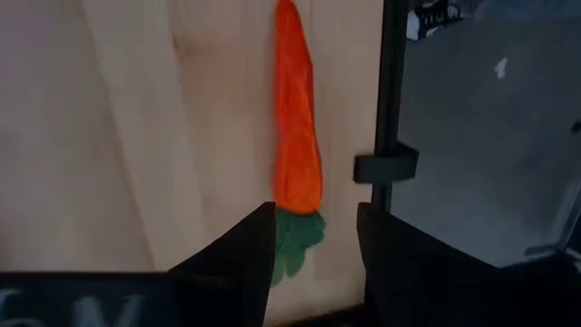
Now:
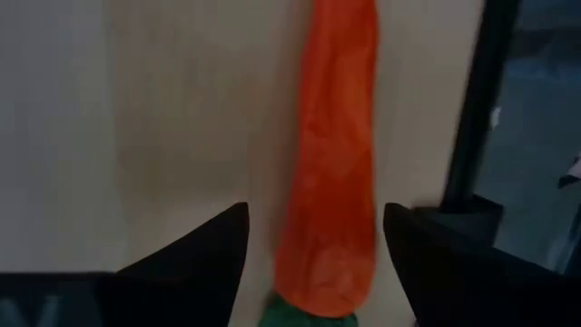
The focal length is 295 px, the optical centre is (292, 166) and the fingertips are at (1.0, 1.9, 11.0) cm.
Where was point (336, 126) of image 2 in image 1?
[293, 114]
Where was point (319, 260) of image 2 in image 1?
[290, 182]
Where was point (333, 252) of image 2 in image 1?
[297, 177]
